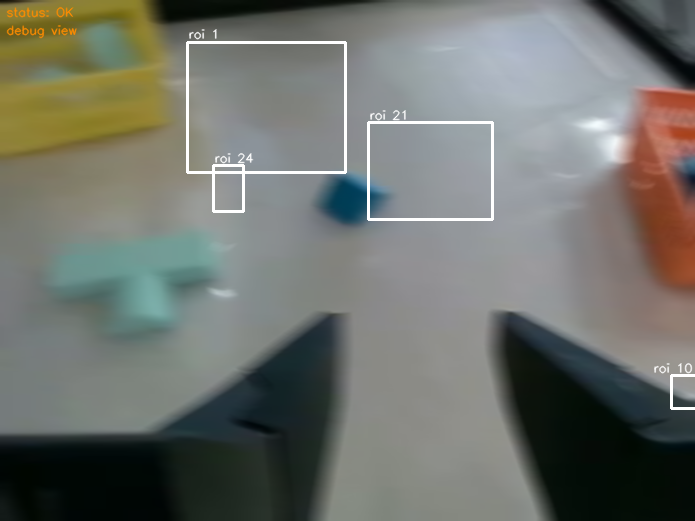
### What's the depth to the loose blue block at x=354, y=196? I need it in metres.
In this image, the depth of the loose blue block at x=354, y=196 is roughly 0.318 meters.

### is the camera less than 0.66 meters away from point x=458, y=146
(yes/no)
yes

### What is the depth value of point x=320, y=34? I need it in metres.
Seen from the camera, point x=320, y=34 lies at a depth of 0.465 meters.

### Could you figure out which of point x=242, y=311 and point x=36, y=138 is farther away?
Checking point x=242, y=311 against point x=36, y=138, the farther from the camera turns out to be point x=36, y=138.

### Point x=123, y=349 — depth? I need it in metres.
Point x=123, y=349 lies at roughly 0.272 meters from the camera.

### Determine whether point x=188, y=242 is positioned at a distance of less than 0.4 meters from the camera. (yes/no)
yes

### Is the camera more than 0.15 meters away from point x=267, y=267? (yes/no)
yes

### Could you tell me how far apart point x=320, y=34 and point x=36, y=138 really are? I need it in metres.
The 3D distance between point x=320, y=34 and point x=36, y=138 comes to 0.263 meters.

